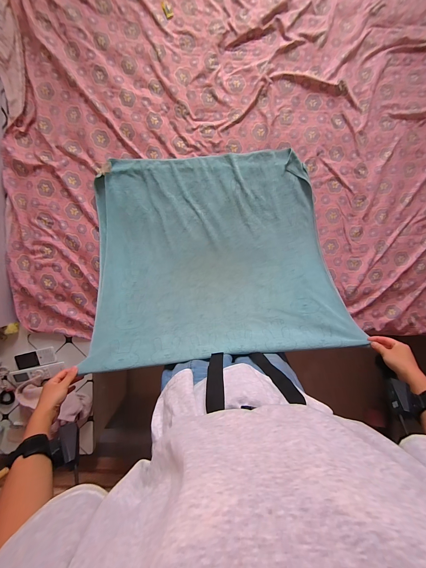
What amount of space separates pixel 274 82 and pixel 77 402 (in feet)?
4.05

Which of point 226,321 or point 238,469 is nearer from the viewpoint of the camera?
point 238,469

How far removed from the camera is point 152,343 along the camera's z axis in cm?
64.2

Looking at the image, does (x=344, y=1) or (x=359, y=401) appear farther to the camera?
(x=359, y=401)

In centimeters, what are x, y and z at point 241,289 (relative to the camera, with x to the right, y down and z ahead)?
(9.3, 1.9, 76.4)

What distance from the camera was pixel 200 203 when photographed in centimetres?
75.7

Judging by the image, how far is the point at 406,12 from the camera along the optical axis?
75.0 cm

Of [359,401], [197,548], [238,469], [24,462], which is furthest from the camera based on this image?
[359,401]

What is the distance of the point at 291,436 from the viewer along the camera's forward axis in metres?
0.23

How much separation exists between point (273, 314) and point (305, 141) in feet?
1.89

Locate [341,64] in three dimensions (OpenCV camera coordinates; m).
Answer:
(0.412, -0.707, 0.743)

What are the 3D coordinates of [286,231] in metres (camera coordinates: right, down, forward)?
(0.250, -0.177, 0.782)

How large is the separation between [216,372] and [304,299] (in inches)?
15.85

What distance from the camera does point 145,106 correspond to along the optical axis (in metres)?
0.73

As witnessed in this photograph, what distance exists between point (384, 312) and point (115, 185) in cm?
103.5

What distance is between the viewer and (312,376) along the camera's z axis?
1457 mm

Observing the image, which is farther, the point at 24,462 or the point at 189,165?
the point at 189,165

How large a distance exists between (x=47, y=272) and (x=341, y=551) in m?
0.88

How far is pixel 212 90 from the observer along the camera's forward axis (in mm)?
732

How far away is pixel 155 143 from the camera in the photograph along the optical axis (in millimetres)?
743

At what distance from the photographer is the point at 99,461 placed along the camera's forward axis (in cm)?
93.8

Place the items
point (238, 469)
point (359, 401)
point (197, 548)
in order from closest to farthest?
point (197, 548), point (238, 469), point (359, 401)

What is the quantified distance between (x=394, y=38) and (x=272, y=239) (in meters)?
0.76
